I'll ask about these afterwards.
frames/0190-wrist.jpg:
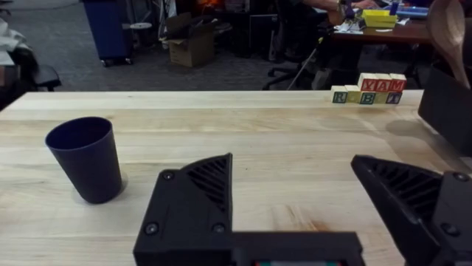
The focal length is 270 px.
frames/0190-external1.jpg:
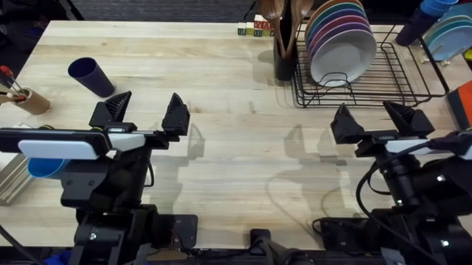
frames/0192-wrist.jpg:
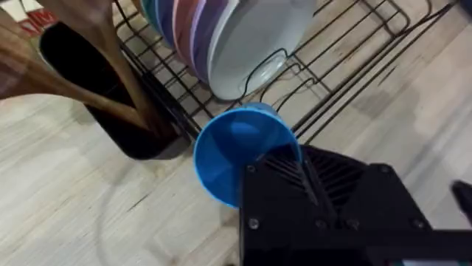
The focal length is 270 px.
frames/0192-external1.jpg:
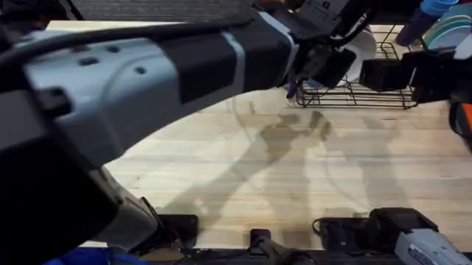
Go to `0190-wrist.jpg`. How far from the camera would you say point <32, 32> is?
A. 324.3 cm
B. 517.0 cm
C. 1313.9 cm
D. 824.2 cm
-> A. 324.3 cm
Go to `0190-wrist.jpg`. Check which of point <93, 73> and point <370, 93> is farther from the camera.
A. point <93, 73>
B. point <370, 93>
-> A. point <93, 73>
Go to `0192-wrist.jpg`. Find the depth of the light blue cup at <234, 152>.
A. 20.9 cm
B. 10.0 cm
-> A. 20.9 cm
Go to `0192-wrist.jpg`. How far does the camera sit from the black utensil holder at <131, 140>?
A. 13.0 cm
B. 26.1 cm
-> B. 26.1 cm
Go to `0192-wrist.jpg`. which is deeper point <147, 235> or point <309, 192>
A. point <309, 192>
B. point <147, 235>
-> B. point <147, 235>
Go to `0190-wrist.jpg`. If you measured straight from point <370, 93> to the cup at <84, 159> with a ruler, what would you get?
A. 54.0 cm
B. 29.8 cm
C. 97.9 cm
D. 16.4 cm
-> A. 54.0 cm
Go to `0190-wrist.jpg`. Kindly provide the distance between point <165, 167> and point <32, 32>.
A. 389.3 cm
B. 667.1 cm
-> A. 389.3 cm
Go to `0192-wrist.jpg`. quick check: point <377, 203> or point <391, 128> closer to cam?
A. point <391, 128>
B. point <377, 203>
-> B. point <377, 203>
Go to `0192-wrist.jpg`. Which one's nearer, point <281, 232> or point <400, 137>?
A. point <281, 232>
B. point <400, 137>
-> A. point <281, 232>
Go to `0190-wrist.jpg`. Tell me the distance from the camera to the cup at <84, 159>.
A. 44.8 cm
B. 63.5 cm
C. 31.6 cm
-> C. 31.6 cm
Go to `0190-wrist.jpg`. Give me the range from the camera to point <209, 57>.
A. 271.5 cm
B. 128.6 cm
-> A. 271.5 cm
